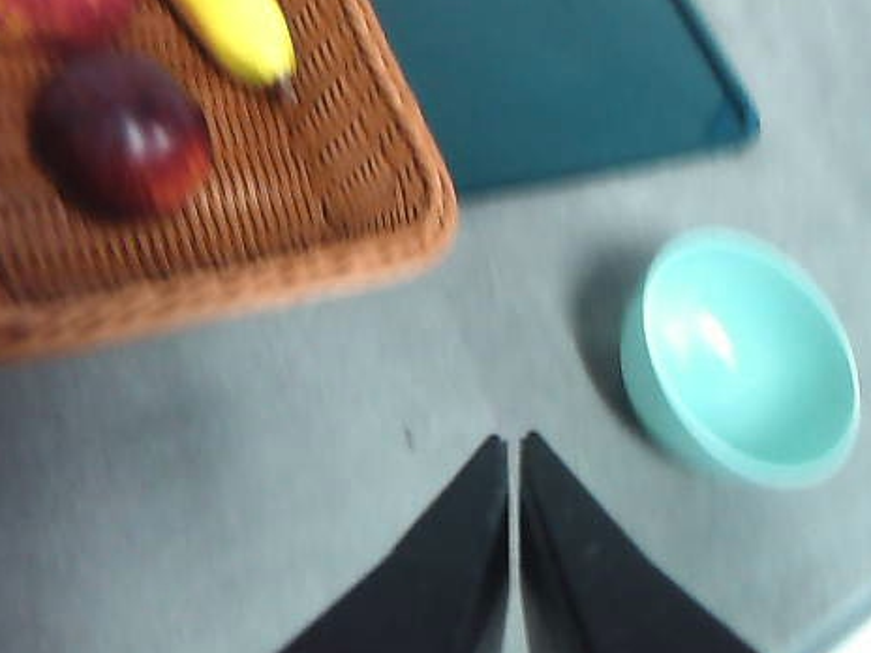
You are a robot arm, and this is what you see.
Is the plum inside a full-height crop that spans from the image's left edge to the gripper?

yes

Someone who gets it right says the plum is on which side of the gripper in the camera view, right or left?

left

